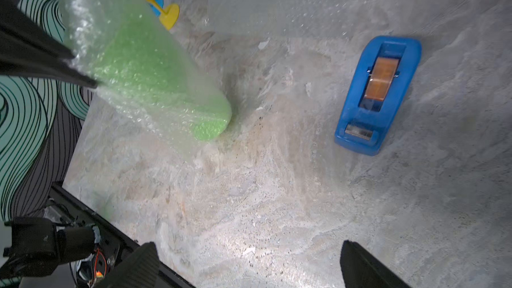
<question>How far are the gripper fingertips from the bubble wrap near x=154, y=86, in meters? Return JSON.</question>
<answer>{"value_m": 0.17}</answer>
